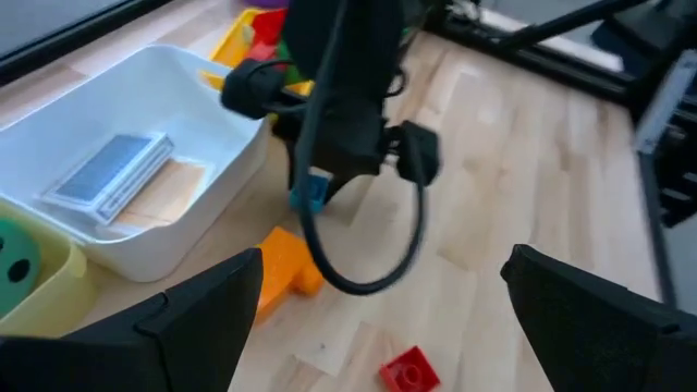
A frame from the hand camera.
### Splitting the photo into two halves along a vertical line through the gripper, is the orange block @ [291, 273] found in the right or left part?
Left.

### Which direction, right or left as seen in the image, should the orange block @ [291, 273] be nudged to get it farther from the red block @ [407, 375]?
Left.

